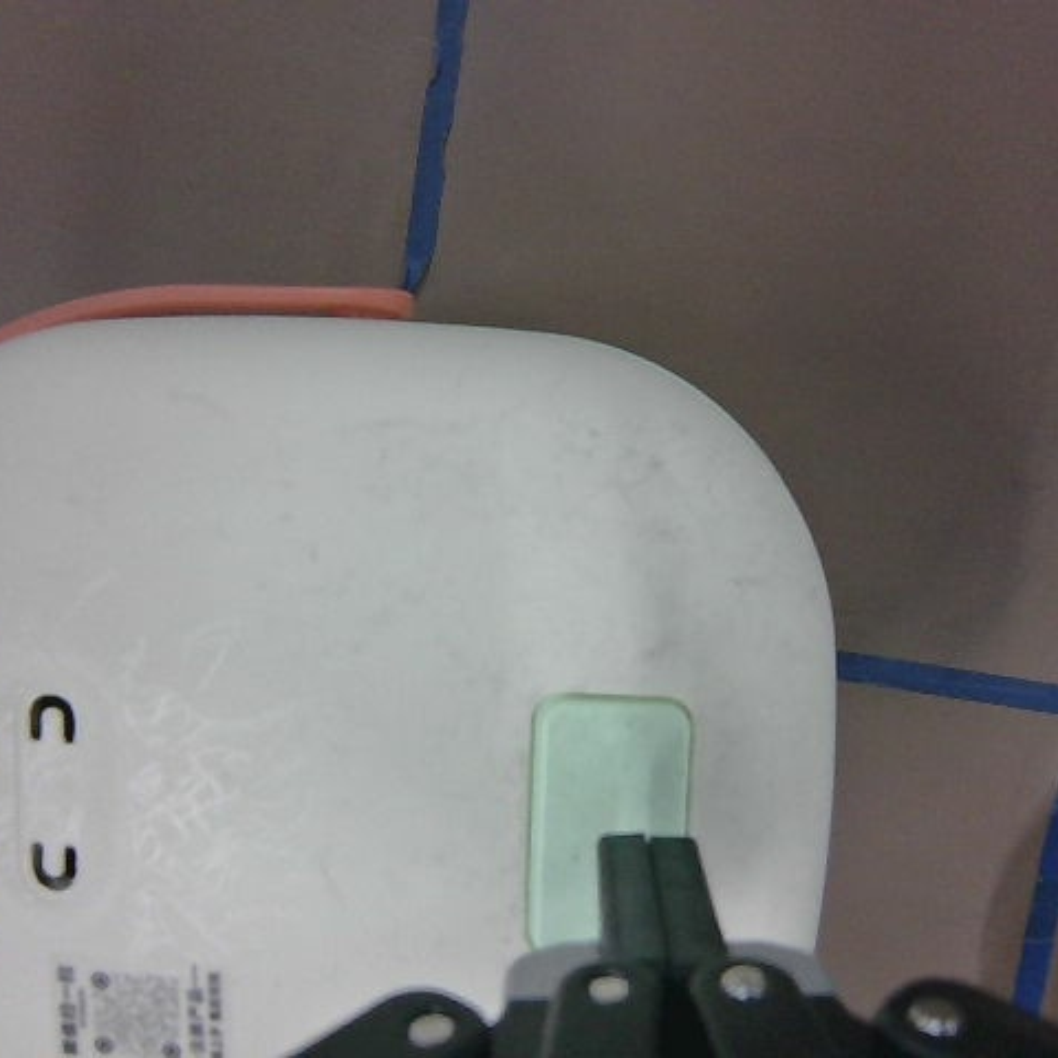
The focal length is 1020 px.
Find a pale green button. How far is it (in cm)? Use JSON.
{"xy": [607, 754], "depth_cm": 16.3}
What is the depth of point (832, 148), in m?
0.332
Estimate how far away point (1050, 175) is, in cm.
32.7
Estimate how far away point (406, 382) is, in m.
0.165
